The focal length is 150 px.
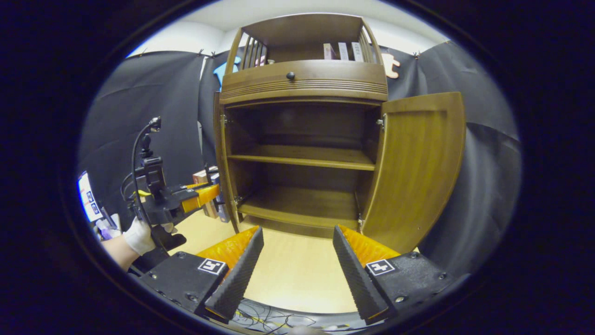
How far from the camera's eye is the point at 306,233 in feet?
2.09

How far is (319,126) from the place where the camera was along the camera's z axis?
722mm

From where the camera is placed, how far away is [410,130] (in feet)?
0.77

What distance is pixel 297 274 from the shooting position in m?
0.40

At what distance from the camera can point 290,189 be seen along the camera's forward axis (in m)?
0.85

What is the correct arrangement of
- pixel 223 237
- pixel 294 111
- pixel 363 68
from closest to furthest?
pixel 363 68 → pixel 223 237 → pixel 294 111

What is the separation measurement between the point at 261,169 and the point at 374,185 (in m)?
0.63

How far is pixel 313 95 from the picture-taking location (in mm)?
378

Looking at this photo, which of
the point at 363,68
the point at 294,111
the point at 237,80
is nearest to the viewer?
the point at 363,68

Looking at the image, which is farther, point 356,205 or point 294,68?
point 356,205

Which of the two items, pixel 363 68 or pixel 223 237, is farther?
pixel 223 237

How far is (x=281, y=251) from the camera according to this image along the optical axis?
52.3cm

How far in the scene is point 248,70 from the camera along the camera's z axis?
0.39 m

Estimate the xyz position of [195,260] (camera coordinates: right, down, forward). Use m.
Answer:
(-0.070, 0.069, 0.063)

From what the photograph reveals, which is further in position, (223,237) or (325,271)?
(223,237)

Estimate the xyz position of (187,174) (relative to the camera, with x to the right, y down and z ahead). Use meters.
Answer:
(-0.845, 0.031, 0.896)

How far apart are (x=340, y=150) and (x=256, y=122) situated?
45.0 centimetres

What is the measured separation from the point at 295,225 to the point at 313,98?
0.63m

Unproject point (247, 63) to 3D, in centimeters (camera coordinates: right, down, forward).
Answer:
(-26.8, -63.2, 54.0)

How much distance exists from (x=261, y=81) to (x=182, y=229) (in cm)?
86.1

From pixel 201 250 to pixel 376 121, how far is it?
90.1 centimetres

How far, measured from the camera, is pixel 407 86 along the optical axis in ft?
2.24

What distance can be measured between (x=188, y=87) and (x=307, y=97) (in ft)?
3.50
